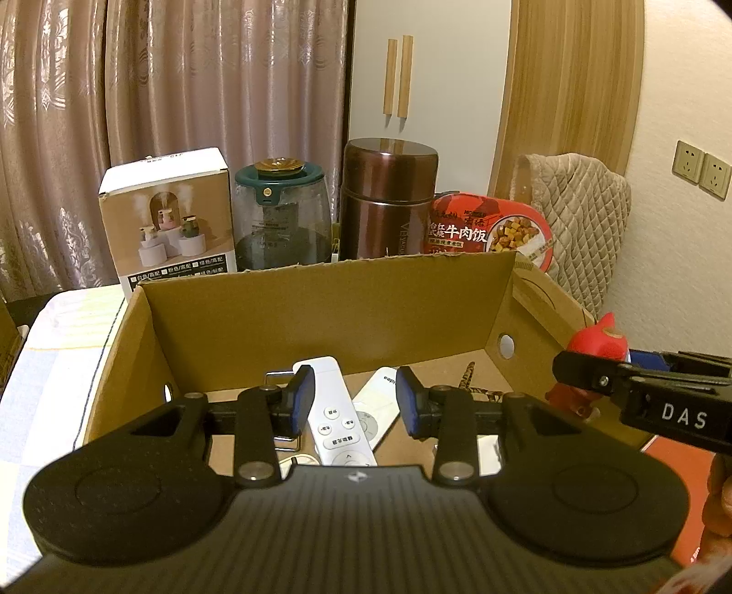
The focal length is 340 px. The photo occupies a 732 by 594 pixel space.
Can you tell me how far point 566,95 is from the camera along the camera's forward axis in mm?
483

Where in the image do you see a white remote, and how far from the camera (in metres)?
[336, 418], 0.252 metres

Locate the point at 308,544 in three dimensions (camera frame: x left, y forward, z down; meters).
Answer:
(0.007, 0.042, 0.040)

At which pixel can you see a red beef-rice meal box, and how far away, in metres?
(490, 229), 0.448 metres

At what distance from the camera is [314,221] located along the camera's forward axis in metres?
0.37

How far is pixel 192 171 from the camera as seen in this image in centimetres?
28.6

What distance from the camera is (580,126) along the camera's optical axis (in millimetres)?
533

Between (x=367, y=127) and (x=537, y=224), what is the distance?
74.8 cm

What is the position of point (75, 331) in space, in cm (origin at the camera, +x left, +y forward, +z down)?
(37.0, 33.5, 5.4)

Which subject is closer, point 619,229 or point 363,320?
point 363,320

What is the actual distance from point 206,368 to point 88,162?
119.3cm

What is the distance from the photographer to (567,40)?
1.357 ft

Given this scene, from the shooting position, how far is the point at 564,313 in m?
0.25

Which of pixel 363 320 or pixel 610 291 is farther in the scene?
pixel 610 291

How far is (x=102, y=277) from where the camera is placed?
1.16 metres

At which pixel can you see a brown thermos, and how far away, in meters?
(389, 197), 0.365 meters

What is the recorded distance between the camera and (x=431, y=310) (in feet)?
1.02

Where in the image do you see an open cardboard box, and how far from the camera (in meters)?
(320, 293), 0.266 meters

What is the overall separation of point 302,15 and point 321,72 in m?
0.24

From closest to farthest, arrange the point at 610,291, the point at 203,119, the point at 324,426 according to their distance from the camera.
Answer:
the point at 324,426, the point at 610,291, the point at 203,119

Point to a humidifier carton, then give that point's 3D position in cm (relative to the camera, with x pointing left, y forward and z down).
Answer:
[169,220], at (17.9, 28.9, -6.8)

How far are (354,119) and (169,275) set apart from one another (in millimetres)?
985
